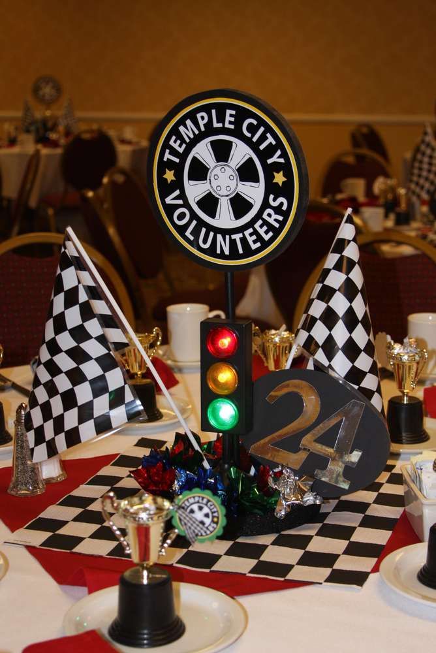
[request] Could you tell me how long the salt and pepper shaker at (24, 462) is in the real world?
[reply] 0.10 meters
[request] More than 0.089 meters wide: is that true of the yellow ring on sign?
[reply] Yes
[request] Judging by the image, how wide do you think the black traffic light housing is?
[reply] 0.05 meters
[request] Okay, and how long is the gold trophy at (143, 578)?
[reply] 0.14 meters
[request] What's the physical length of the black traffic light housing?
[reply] 0.12 meters
